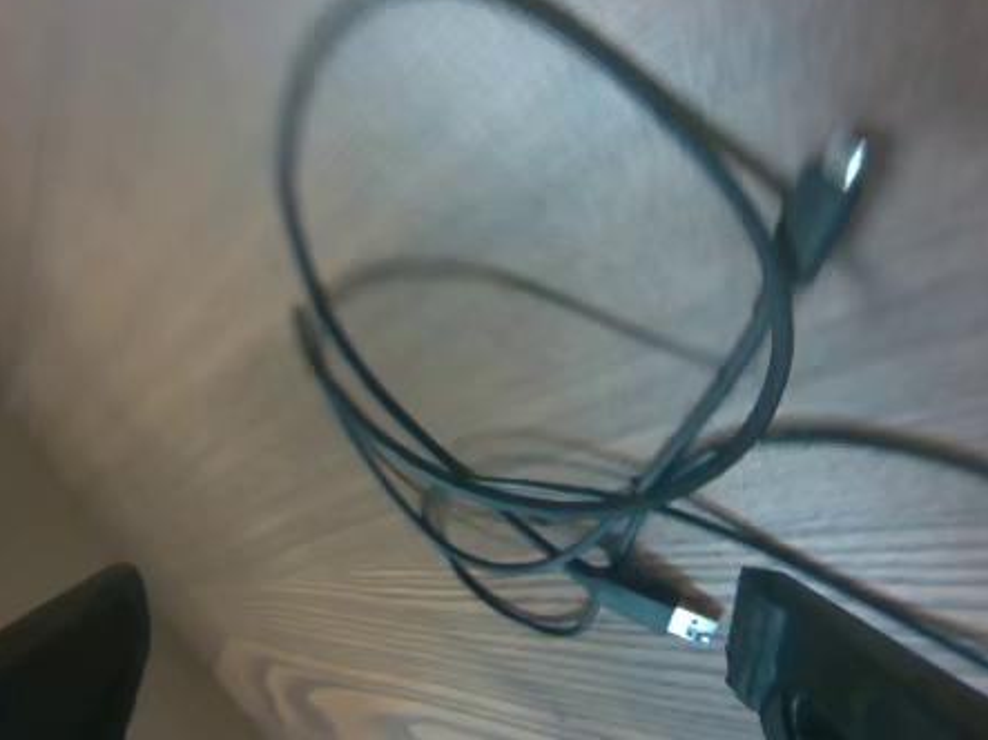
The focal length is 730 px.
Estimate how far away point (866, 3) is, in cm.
12.2
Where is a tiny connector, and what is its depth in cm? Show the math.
Position in the image: (821, 203)
Endpoints: (788, 266), (858, 137)
Span in pixels = √((858 - 788)² + (266 - 137)²) = 147 px
Physical span ≈ 2.9 cm
Depth = focal length × physical span / span in pixels = 730 × 2.9 / 147 = 14.4 cm
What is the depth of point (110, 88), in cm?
28.1
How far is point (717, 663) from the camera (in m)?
0.233
